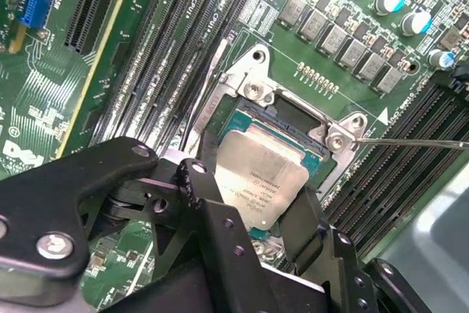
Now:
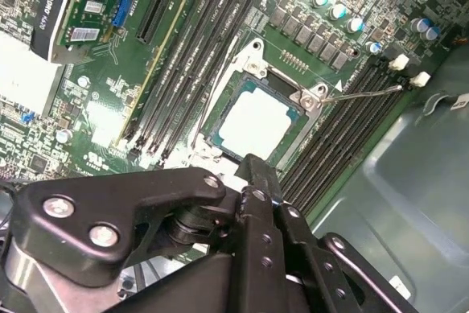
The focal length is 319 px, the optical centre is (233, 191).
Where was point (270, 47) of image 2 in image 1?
[280, 59]
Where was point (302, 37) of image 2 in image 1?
[332, 43]
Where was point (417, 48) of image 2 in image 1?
out of view
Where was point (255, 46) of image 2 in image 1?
[256, 57]
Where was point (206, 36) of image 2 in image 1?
[178, 42]
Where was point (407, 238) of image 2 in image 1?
out of view
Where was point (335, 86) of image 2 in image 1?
[379, 117]
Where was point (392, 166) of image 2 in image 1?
[466, 239]
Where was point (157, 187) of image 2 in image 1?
on the gripper
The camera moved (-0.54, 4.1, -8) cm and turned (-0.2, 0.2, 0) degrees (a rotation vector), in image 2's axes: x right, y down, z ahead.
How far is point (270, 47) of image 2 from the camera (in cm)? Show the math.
Match in image 1: (280, 59)
Lens distortion: small
Corrected for the turn = (280, 59) rotated by (0.2, -0.2, 0) degrees = (279, 58)
Parallax in y = 58 - 47 = 11 px
Pixels from centre = 58 - 191 = -133 px
Depth = (focal length · move down - pixels from centre · move ahead) / parallax = (319 · 4.1 - (-133) · (-8)) / 11 = (1307.9 - 1064) / 11 = 243.9 / 11 = 22.2 cm
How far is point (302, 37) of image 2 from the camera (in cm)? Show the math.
Match in image 1: (332, 43)
Lens distortion: small
Corrected for the turn = (332, 43) rotated by (0.2, -0.2, 0) degrees = (331, 42)
Parallax in x = 331 - 302 = 29 px
Pixels from centre = 331 - 233 = 98 px
Depth = (focal length · move right - pixels from centre · move ahead) / parallax = (319 · (-0.54) - 98 · (-8)) / 29 = (-172.26 - (-784)) / 29 = 611.74 / 29 = 21.1 cm
